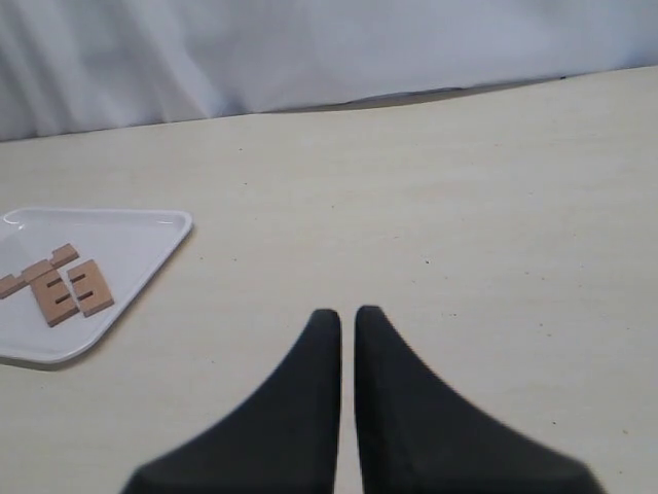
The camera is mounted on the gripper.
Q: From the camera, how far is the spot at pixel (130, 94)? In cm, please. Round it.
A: Depth: 76 cm.
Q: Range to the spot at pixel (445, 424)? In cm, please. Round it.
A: Its depth is about 7 cm.
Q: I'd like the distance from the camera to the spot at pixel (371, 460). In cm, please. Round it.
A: 9 cm, roughly.
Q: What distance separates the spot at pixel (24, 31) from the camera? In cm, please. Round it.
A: Roughly 71 cm.
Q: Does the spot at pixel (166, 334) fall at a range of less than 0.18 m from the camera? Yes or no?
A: No
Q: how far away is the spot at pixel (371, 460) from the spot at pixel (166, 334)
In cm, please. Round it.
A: Just about 34 cm.
